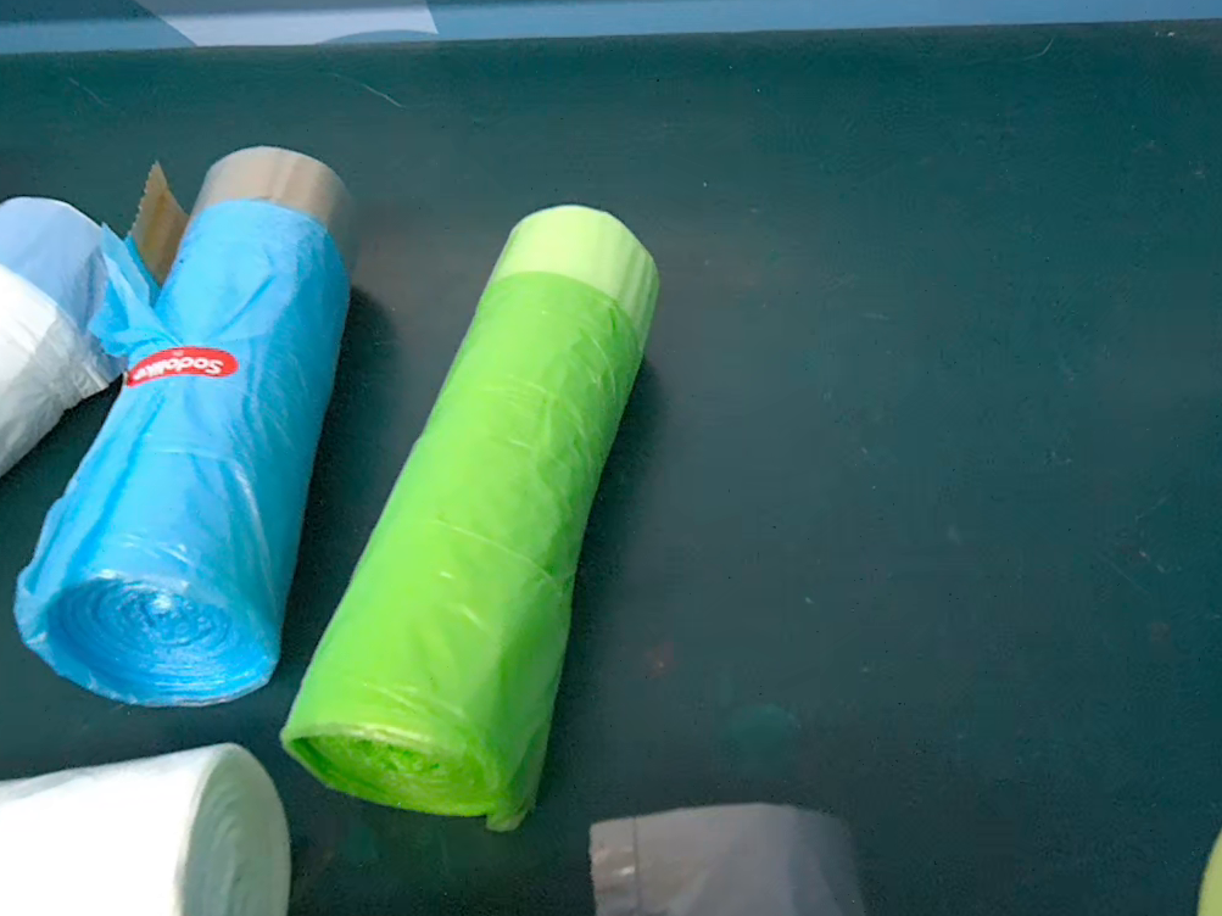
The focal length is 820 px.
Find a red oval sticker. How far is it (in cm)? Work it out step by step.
Pixel: (196, 357)
Edge pixels: (132, 368), (235, 359)
Apparent size = sqrt((235 - 132)**2 + (368 - 359)**2) = 103 px
Physical size ~ 2.3 cm
Distance = focal length * physical size / apparent size = 820 * 2.3 / 103 = 18.3 cm
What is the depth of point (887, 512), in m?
0.217
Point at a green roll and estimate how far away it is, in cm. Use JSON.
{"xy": [416, 729], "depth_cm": 14.4}
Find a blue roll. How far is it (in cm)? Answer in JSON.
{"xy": [156, 581], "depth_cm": 16.3}
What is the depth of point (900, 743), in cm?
17.8
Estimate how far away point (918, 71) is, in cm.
35.2
